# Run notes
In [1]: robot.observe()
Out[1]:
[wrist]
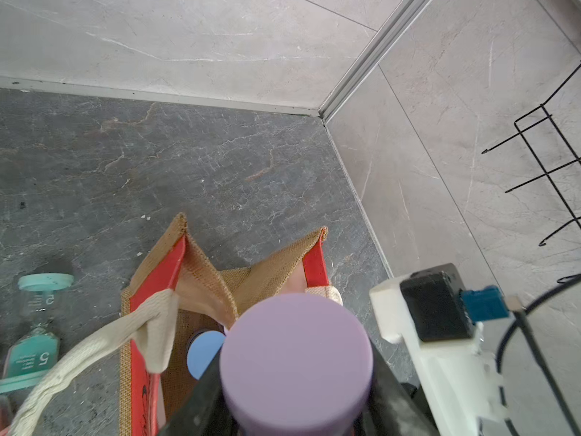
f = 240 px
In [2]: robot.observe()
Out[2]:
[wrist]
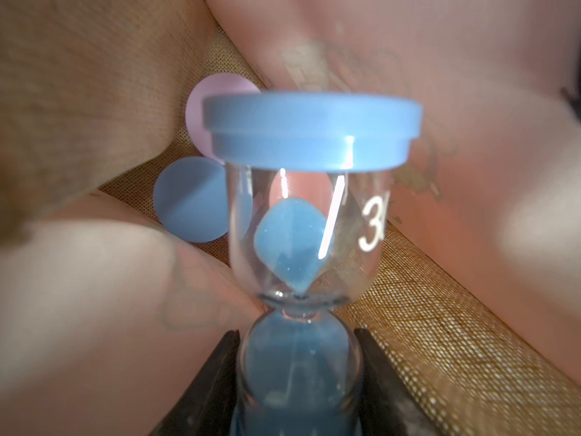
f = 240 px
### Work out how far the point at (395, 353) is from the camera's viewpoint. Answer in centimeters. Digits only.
10.4

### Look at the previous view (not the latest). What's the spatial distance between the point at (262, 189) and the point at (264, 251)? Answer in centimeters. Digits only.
12.4

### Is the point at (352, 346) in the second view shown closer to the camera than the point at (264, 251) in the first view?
yes

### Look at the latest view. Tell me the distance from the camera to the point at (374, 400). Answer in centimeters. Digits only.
7.6

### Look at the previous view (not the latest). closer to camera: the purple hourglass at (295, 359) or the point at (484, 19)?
purple hourglass at (295, 359)

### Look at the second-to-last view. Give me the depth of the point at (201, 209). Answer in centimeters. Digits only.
42.5

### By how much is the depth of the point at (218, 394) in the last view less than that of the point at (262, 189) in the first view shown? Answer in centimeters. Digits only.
42.8

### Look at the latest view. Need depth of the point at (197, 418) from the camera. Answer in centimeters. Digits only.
6.4

